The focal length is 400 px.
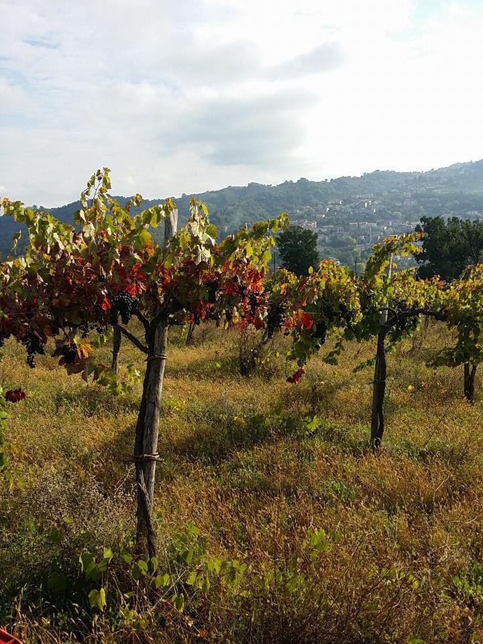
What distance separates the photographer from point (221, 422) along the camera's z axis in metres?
6.88

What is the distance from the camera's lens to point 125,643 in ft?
8.21

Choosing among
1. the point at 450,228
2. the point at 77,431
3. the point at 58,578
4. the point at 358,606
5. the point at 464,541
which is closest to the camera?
the point at 358,606

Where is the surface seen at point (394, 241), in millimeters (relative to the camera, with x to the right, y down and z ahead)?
(2205, -1163, 5762)

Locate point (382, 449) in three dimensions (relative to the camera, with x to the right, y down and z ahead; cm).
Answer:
(197, 179, 561)

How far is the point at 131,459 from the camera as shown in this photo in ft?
9.66

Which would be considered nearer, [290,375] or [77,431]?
[77,431]

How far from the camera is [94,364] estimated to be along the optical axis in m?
2.68

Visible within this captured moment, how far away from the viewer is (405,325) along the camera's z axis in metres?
7.81

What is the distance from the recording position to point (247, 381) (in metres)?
10.1

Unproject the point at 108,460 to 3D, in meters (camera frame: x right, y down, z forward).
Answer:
(-1.81, 1.88, 5.45)

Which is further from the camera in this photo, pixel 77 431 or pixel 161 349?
pixel 77 431

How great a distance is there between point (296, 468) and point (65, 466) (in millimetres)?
2965

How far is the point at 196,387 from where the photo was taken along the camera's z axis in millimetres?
9289

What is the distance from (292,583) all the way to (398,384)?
767 cm

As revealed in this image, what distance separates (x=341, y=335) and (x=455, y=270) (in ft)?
96.8

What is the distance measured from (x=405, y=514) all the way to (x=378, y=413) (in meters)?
2.19

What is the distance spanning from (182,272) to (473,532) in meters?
3.51

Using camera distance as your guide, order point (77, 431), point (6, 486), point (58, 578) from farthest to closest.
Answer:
point (77, 431), point (6, 486), point (58, 578)

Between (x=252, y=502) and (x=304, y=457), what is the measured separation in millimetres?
1379

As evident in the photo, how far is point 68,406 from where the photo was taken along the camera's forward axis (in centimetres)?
757

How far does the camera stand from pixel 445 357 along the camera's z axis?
705 centimetres

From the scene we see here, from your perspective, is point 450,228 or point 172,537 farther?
point 450,228
